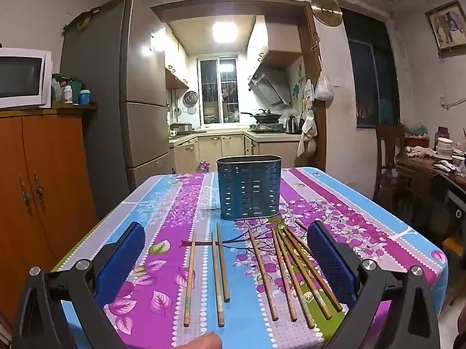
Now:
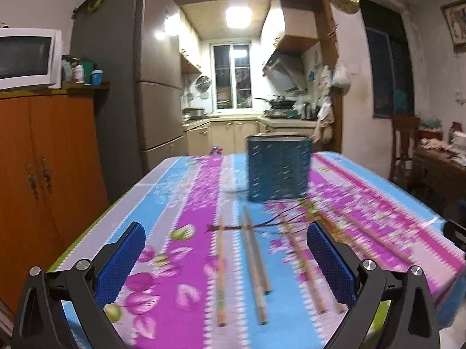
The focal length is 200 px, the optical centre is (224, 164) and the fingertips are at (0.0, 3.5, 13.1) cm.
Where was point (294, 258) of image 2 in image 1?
[256, 270]
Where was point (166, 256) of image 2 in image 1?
[144, 268]
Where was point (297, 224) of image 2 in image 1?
[263, 240]
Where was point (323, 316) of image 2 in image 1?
[276, 323]
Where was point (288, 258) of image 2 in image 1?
[251, 270]
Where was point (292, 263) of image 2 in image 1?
[253, 275]
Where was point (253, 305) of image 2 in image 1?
[215, 310]
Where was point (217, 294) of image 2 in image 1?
[184, 300]
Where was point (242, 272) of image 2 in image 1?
[208, 282]
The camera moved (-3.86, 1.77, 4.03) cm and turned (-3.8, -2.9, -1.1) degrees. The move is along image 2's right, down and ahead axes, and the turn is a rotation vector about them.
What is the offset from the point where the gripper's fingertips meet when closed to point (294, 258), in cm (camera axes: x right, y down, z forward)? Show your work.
Match in image 1: (256, 270)
Lens distortion: too large to triangulate
Depth ≈ 25.6 cm
Right of the camera ≈ 10.2 cm
Down from the camera ≈ 13.7 cm
Offset = (right, down, depth) - fingertips = (10.2, 13.7, 25.6) - (0.0, 3.5, 13.1) = (10.2, 10.2, 12.5) cm
Between the fingers? no
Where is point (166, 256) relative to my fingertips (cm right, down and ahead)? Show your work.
Match in image 1: (144, 268)
Lens distortion: too large to triangulate
Depth ≈ 27.3 cm
Right of the camera ≈ -8.9 cm
Down from the camera ≈ 14.2 cm
Offset = (right, down, depth) - fingertips = (-8.9, 14.2, 27.3) - (0.0, 3.5, 13.1) = (-8.9, 10.7, 14.2) cm
Between the fingers? no
